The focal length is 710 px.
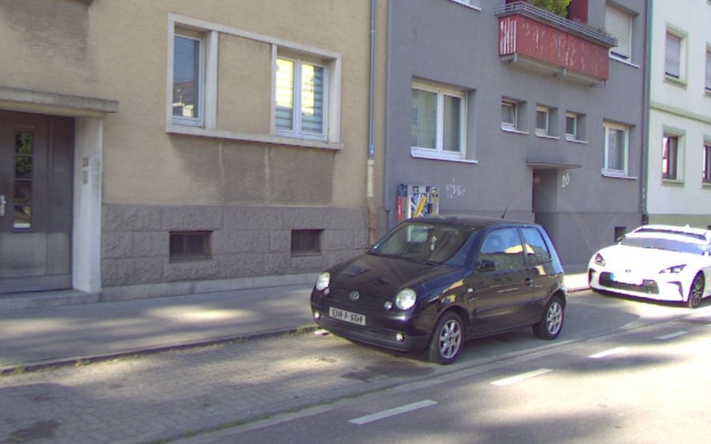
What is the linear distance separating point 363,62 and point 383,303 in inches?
256

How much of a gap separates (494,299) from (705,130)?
832 inches

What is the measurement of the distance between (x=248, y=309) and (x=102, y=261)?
79.0 inches

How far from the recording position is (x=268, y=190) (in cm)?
1123

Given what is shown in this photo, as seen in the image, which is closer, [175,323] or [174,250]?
[175,323]

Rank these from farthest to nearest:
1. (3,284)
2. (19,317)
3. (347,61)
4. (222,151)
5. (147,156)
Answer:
(347,61)
(222,151)
(147,156)
(3,284)
(19,317)

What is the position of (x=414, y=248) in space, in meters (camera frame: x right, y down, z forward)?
(0.66, 0.30, 8.46)

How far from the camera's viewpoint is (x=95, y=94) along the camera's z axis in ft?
27.8

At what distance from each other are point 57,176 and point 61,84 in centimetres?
117

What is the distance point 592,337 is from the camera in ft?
31.6

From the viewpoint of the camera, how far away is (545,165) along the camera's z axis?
18.6 m

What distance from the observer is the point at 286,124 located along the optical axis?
39.0 ft

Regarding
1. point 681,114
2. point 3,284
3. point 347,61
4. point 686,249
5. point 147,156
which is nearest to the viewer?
point 3,284

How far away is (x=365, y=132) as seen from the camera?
42.4 ft

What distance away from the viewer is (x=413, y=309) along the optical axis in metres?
7.20

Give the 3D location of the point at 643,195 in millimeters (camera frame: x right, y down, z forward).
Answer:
(8236, -753, 22105)

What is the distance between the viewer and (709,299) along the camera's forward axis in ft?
45.3

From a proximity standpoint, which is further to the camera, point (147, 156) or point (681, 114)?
point (681, 114)

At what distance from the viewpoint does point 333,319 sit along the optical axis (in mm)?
7811

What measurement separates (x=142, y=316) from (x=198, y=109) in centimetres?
353

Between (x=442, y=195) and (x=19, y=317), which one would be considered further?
(x=442, y=195)

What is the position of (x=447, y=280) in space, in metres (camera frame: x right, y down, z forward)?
(0.92, 0.58, 7.55)

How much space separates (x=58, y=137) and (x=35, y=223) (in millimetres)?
1131
